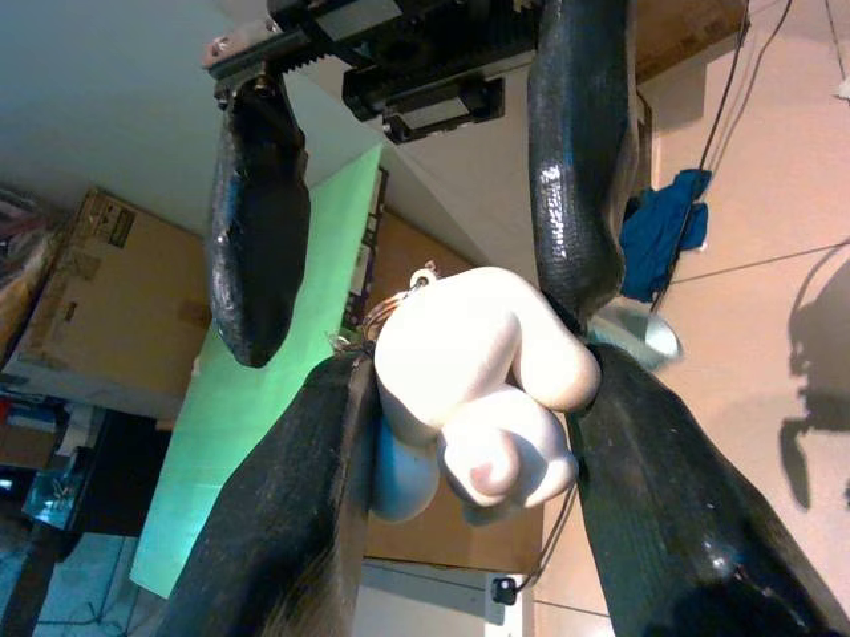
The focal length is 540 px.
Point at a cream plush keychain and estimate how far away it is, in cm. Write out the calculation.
Location: (473, 328)
Edge pixels: (486, 520), (488, 268)
Apparent size = √((488 - 486)² + (520 - 268)²) = 252 px
Real size ≈ 4.1 cm
Distance = focal length · real size / apparent size = 540 · 4.1 / 252 = 8.8 cm
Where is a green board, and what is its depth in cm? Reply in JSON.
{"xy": [234, 401], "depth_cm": 79.0}
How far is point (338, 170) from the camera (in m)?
0.82
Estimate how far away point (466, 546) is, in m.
0.83
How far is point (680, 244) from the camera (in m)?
1.01
